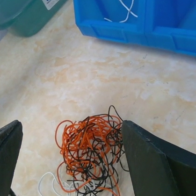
From the lens, the blue bin at (179, 38) is about 28 cm away.
In this photo, of the spot at pixel (149, 135) and the teal tub at (20, 10), the more distant one is the teal tub at (20, 10).
The estimated distance from the teal tub at (20, 10) to the spot at pixel (149, 135) is 49 cm.
The depth of the spot at pixel (45, 162) is 32 cm.
The spot at pixel (84, 150) appears at a camera distance of 28 cm.
Comparing how far the spot at pixel (47, 95) and the spot at pixel (174, 35) are from the camera, the farther is the spot at pixel (47, 95).
Relative to the camera, the spot at pixel (77, 50) sits at a depth of 44 cm.
The spot at pixel (70, 40) appears at a camera distance of 47 cm.
